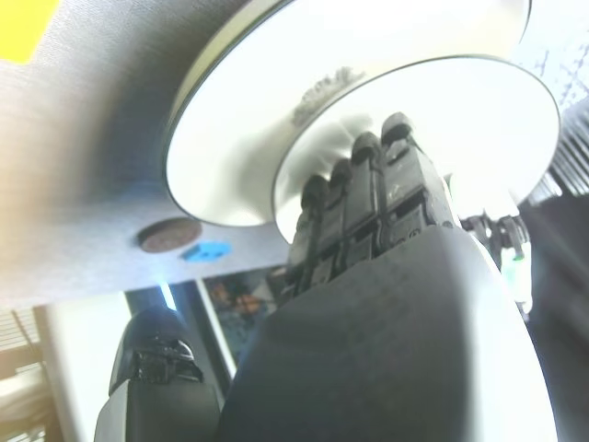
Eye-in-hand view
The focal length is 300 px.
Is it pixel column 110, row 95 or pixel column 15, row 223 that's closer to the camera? Pixel column 110, row 95, I think.
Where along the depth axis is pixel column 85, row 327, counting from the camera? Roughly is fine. 20 in, roughly.
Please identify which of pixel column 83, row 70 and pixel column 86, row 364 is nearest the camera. That's pixel column 83, row 70.
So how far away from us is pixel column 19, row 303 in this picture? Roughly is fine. It's 9 in away.
